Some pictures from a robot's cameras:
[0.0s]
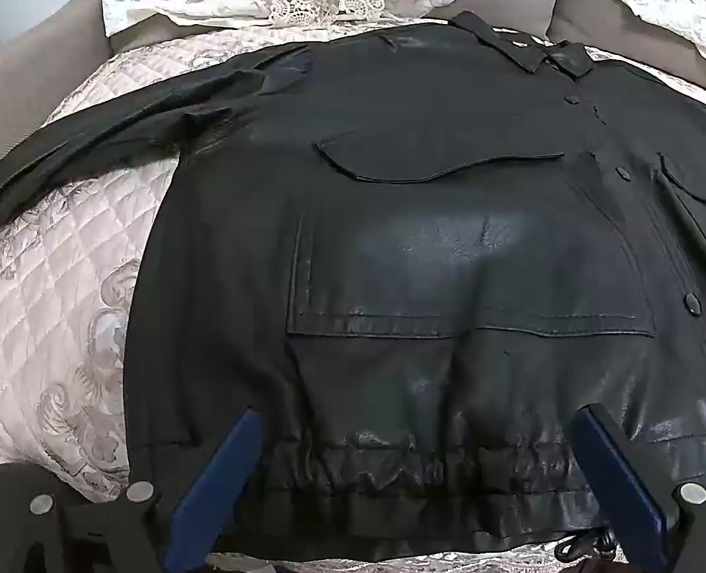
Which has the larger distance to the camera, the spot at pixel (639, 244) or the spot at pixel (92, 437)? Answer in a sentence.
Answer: The spot at pixel (639, 244) is more distant.
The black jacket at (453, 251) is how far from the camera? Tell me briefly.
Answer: Close to 18.0 cm.
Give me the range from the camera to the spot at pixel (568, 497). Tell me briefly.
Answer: Somewhere near 12.1 cm.
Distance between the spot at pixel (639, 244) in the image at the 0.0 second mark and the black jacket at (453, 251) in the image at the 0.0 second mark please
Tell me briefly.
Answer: Around 11.5 cm, point to point.
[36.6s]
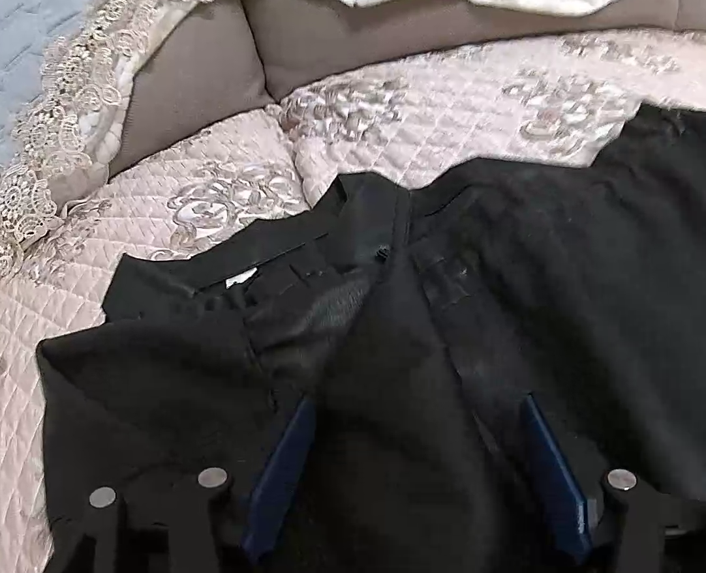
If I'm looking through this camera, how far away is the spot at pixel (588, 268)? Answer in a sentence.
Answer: That's 13.8 cm.
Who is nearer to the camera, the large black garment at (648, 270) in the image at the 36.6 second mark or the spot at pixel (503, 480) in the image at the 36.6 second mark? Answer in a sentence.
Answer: The spot at pixel (503, 480) in the image at the 36.6 second mark is nearer.
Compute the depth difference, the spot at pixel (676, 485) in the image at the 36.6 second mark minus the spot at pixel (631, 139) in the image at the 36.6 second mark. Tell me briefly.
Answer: Roughly -10.0 cm.
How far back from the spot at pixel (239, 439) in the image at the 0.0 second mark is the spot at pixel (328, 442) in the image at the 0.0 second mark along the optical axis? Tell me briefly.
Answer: Estimated 3.4 cm.
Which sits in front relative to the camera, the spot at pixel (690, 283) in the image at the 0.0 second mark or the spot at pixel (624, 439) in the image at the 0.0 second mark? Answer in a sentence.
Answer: It looks like the spot at pixel (624, 439) in the image at the 0.0 second mark is nearer.
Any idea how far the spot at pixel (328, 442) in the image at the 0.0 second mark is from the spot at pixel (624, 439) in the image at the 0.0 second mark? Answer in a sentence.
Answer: I get 9.5 cm.
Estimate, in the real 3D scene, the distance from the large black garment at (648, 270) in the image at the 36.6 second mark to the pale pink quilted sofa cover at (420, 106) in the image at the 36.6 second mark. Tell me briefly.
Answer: roughly 25.2 cm
